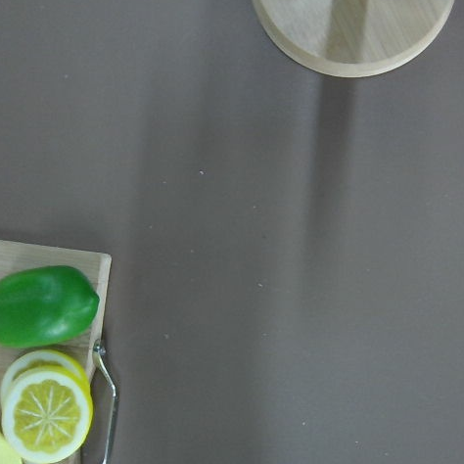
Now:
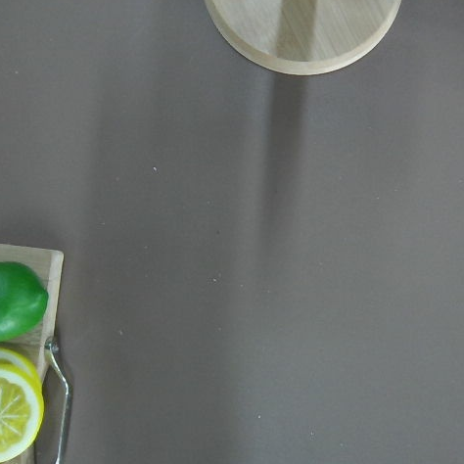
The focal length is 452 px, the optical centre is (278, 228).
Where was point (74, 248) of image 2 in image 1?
[122, 251]
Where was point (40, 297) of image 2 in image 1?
[92, 301]
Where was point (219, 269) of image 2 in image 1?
[265, 274]
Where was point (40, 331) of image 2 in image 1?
[89, 334]
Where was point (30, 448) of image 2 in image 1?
[78, 449]
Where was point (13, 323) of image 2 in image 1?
[66, 327]
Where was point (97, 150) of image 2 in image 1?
[144, 153]
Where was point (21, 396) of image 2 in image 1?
[70, 399]
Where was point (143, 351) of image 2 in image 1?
[189, 355]
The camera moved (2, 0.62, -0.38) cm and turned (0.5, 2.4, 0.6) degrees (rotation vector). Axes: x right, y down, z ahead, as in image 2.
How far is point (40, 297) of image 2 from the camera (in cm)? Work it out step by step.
Same point in image 1: (92, 301)
Lens distortion: small
Without the rotation = (92, 301) rotated by (-0.5, -2.4, -0.6) degrees = (70, 309)
Disparity in x = 70 - 40 = 30 px
Pixels from centre = 70 - 278 = -208 px
Depth = (focal length * move right - pixels from centre * move ahead) / disparity = (452 * 2 - (-208) * (-0.38)) / 30 = (904 - 79.04) / 30 = 824.96 / 30 = 27.5 cm
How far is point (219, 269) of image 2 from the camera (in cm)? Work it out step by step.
Same point in image 1: (265, 274)
Lens distortion: small
Without the rotation = (265, 274) rotated by (-0.5, -2.4, -0.6) degrees = (247, 278)
Disparity in x = 247 - 219 = 28 px
Pixels from centre = 247 - 278 = -31 px
Depth = (focal length * move right - pixels from centre * move ahead) / disparity = (452 * 2 - (-31) * (-0.38)) / 28 = (904 - 11.78) / 28 = 892.22 / 28 = 31.9 cm
